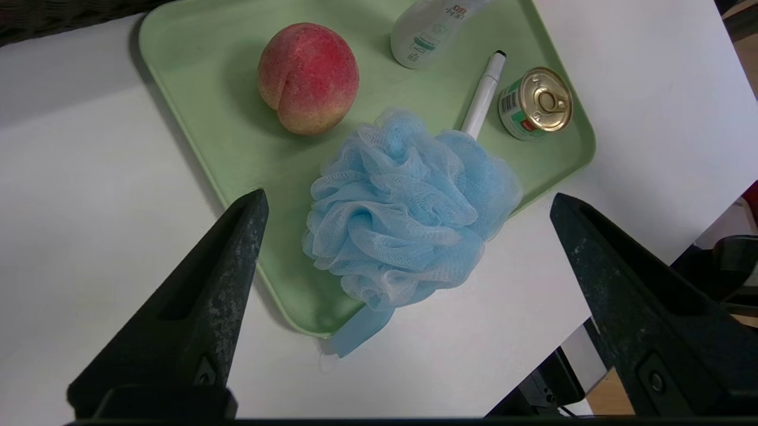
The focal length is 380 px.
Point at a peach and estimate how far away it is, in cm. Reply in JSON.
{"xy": [306, 65], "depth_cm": 23.6}
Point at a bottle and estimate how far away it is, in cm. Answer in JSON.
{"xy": [427, 25], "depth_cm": 29.5}
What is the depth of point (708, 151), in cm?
51.9
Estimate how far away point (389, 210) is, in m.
0.211
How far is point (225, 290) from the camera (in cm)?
8.7
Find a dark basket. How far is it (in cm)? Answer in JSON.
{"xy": [45, 21], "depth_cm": 23.2}
